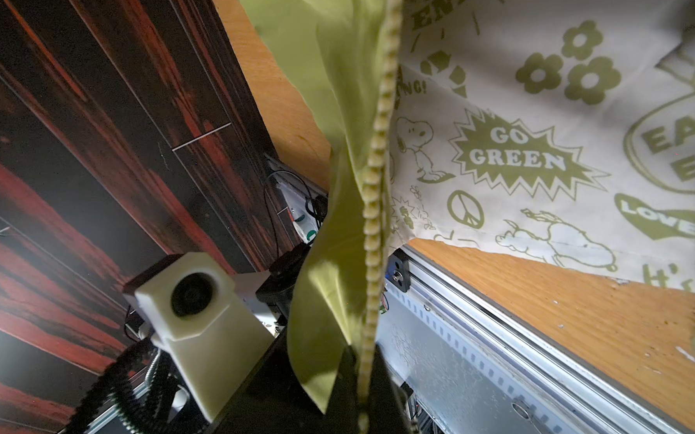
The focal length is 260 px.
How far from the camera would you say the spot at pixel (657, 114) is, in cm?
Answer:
approximately 9.3 centimeters
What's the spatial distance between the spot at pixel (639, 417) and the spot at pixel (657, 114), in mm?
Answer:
approximately 204 millimeters
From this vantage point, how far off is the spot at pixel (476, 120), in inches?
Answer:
approximately 6.0 inches
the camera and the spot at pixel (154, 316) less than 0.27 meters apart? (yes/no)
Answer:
yes
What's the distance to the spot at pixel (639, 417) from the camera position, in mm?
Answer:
approximately 174 millimeters
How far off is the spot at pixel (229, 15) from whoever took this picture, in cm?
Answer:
approximately 35.3 centimeters
